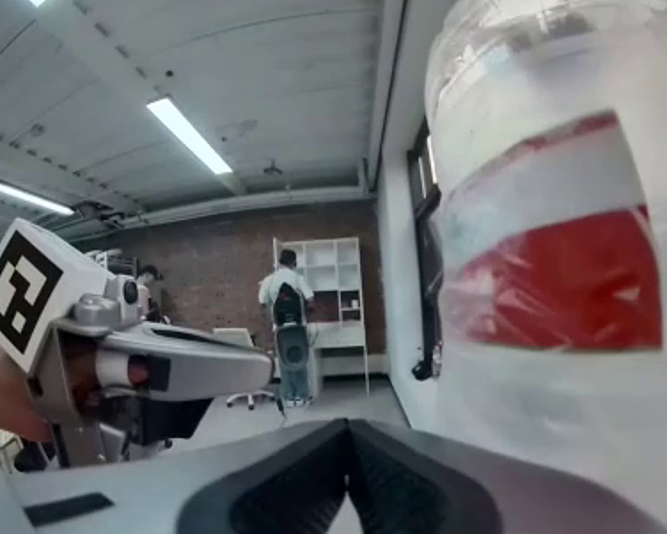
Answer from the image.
i need the depth for pixel (153,229)
Give it in m. A rough figure will do. Number only.

4.1

camera distance: pixel (224,373) less than pixel (110,235)?

yes

What's the camera depth reading for pixel (408,414), in m? A rough figure will do. Number only.

2.1

Need to know the nearer one: pixel (352,288) or pixel (270,426).

pixel (270,426)

How far is pixel (188,180) from where the picture was taken, in m? A rough figure will do. Number only.

3.6

Judging from the image, how far is pixel (408,414) from pixel (188,180), in m? A rough figure will do. Number only.

4.0

How far is pixel (270,426) away from pixel (224,373), in m? A rough figure will do. Number only.

2.7

How far is pixel (153,229) from pixel (352,288), in m? A rough figure will do. Number only.

3.4

